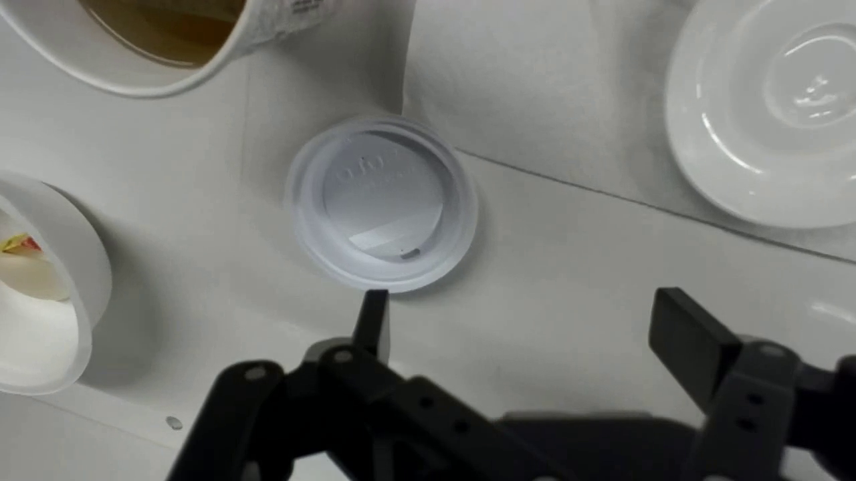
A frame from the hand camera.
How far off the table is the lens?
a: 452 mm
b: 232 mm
b
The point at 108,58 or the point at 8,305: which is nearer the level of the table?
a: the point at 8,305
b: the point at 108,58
a
